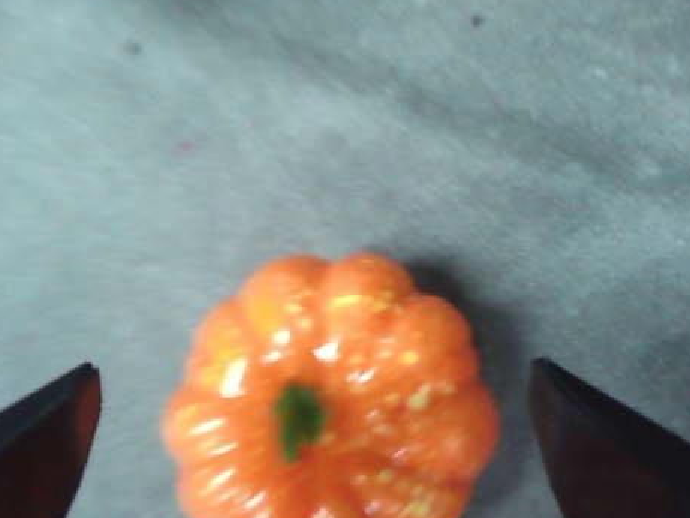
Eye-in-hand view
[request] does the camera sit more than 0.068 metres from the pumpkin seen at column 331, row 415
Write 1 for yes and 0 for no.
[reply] 1
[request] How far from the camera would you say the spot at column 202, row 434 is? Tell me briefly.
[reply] Roughly 0.161 metres.
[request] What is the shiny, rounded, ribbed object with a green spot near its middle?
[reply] It is an orange pumpkin that looks like a toy or decoration.
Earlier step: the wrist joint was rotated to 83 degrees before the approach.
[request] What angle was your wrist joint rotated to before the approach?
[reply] My wrist joint was rotated to 83 degrees.
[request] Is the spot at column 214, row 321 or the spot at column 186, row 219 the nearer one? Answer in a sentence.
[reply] The spot at column 214, row 321 is in front.
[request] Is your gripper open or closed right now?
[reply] It is open.
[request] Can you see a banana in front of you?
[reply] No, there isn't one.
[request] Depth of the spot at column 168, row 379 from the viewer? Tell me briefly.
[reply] Depth: 0.221 metres.
